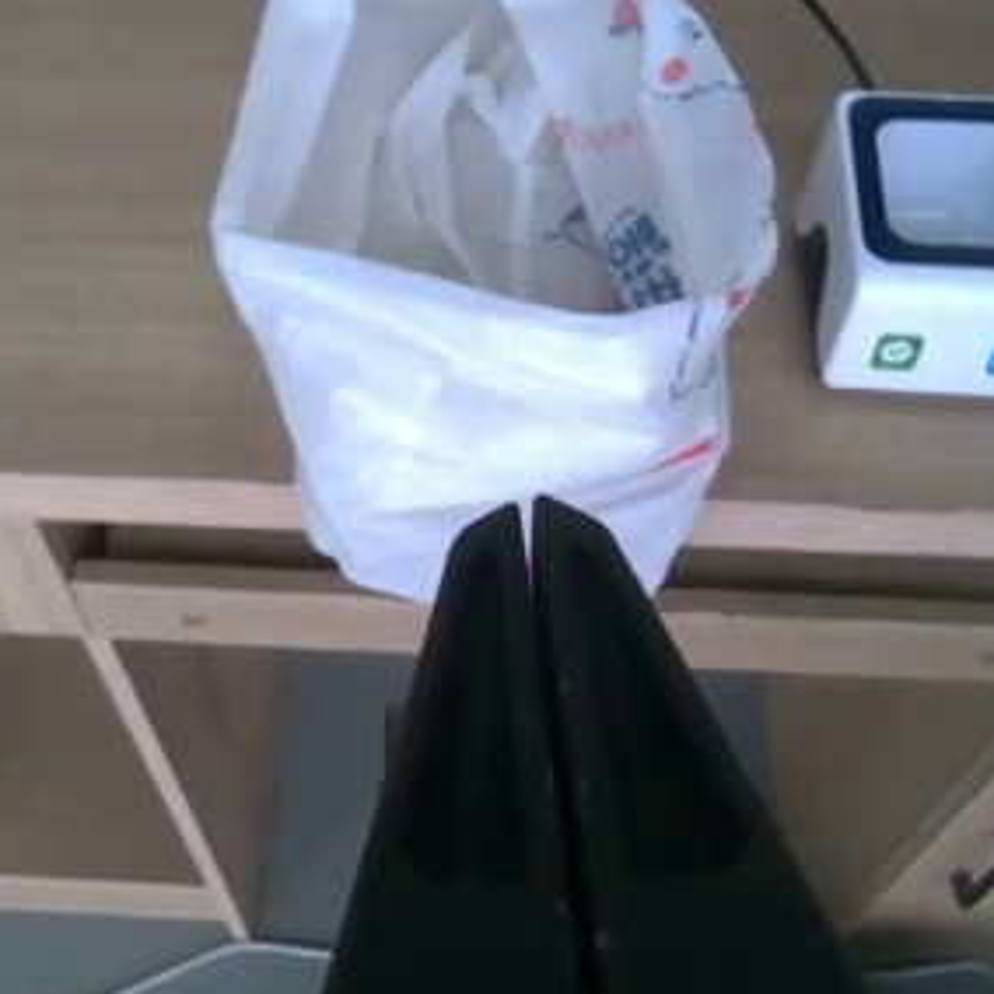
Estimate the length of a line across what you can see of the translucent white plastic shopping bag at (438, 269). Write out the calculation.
Real size ≈ 18.3 cm
Edges: (222, 269), (768, 269)
Apparent size = 768 - 222 = 546 px
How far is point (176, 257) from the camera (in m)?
0.537
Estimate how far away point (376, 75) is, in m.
0.543
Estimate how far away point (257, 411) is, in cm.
48.1
